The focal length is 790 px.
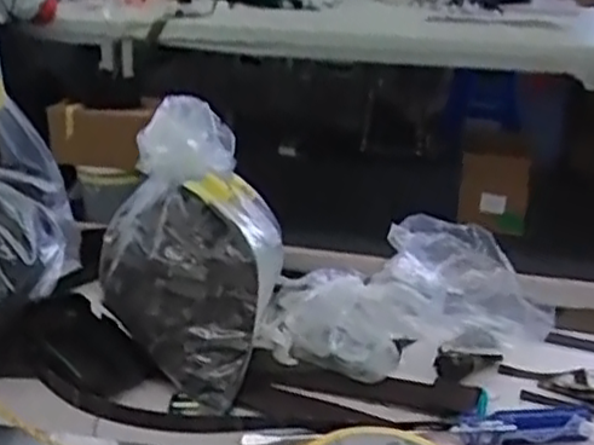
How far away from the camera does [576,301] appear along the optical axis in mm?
694

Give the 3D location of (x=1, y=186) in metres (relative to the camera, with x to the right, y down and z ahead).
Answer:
(-0.228, -0.028, 0.620)

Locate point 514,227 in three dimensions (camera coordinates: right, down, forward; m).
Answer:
(0.786, 0.020, 2.820)

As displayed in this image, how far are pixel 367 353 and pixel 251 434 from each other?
0.113 m

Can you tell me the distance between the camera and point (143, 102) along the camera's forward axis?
277.5cm

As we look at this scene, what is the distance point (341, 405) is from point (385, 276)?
0.114m

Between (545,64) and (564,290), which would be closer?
(564,290)

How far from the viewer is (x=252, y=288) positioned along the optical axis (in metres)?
0.547

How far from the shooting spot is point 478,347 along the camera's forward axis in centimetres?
56.9

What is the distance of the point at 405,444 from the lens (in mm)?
472

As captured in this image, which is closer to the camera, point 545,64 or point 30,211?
point 30,211

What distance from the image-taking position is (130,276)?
553 millimetres

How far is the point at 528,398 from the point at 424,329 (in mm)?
89

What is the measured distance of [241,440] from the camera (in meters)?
0.512

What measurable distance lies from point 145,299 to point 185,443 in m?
0.102

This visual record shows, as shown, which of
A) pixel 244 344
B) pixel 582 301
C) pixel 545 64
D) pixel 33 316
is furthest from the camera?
pixel 545 64

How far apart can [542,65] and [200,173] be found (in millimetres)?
2362

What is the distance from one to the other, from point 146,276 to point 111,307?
0.151ft

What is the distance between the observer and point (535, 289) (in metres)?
0.691

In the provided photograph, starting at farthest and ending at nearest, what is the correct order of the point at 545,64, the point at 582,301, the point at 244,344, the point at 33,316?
1. the point at 545,64
2. the point at 582,301
3. the point at 33,316
4. the point at 244,344

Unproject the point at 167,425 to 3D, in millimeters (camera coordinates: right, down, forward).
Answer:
(-85, 133, 523)

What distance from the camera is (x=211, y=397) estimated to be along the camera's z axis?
538 mm

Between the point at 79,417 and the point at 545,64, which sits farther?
the point at 545,64
